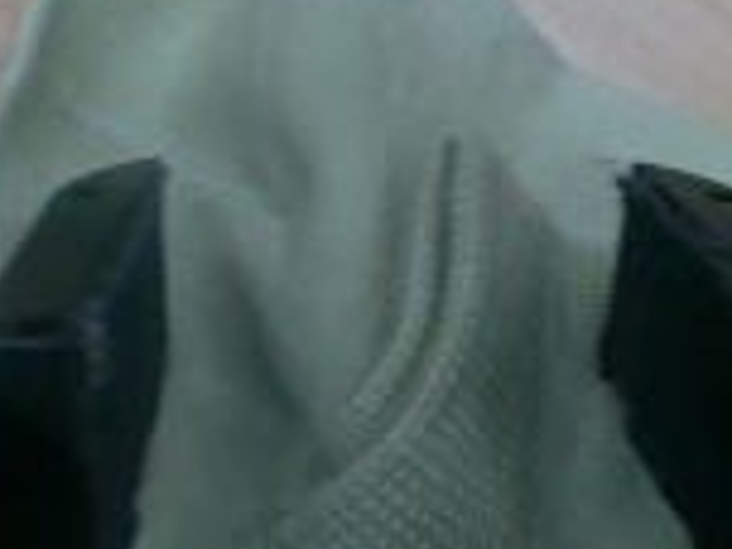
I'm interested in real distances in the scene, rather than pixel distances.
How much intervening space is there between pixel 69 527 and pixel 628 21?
9.1cm

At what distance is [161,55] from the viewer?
104 mm

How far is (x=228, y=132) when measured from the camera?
0.335ft

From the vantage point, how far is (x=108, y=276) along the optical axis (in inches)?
2.88

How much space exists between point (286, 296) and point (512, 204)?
23mm

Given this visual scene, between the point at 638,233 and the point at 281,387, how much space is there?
0.110ft

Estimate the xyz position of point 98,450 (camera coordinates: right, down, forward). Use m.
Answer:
(-0.018, 0.012, 0.069)

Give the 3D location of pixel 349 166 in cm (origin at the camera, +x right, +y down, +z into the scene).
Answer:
(-0.2, -1.0, 10.0)

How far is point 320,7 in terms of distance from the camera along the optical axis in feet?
0.342

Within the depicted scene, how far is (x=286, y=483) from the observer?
93 mm

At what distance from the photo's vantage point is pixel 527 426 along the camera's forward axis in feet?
0.313

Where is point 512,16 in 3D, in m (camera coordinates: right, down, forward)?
(0.015, -0.027, 0.110)

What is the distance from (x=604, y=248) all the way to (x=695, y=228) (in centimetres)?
1.9

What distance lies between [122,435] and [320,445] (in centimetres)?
2.2

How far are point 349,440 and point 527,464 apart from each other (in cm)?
1.6

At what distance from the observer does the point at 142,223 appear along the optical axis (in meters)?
0.082

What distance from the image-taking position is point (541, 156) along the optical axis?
10.3 centimetres

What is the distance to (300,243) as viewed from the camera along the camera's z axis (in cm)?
9.8
